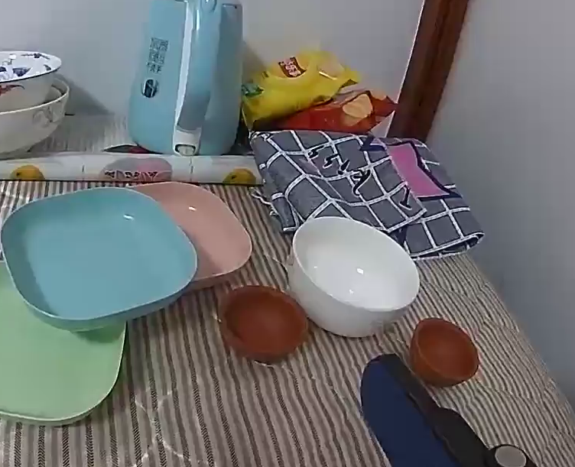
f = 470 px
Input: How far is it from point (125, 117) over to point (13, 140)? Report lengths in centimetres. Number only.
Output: 22.5
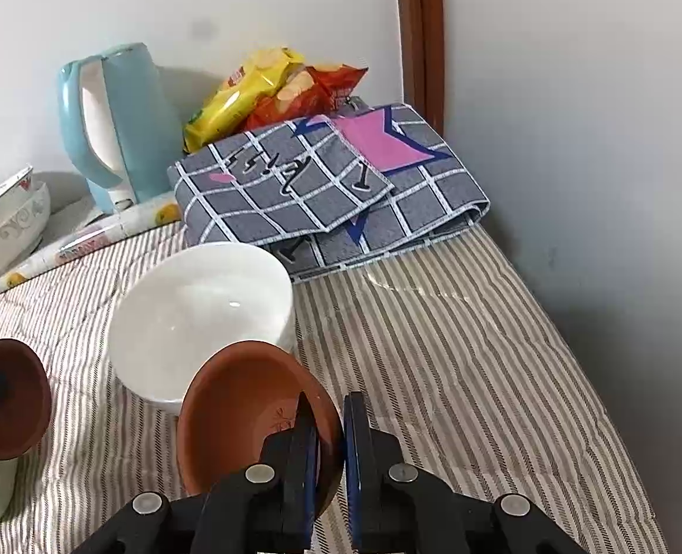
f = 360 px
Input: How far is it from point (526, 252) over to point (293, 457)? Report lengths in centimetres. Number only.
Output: 45.3
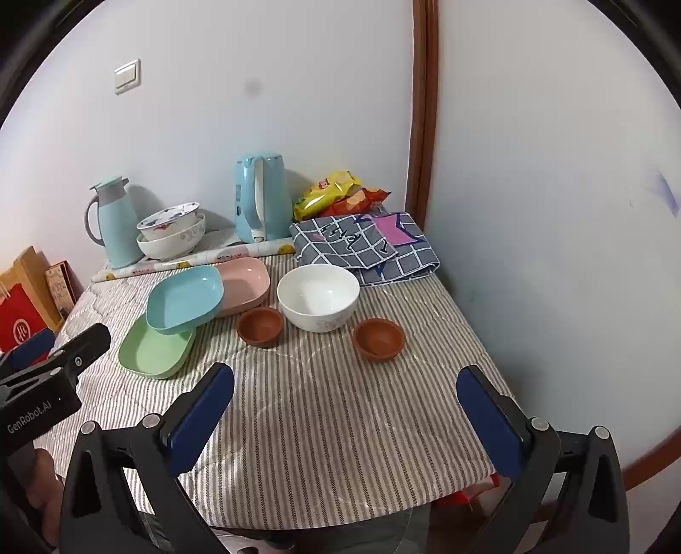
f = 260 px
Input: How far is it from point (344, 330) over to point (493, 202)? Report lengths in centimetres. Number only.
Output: 38.7
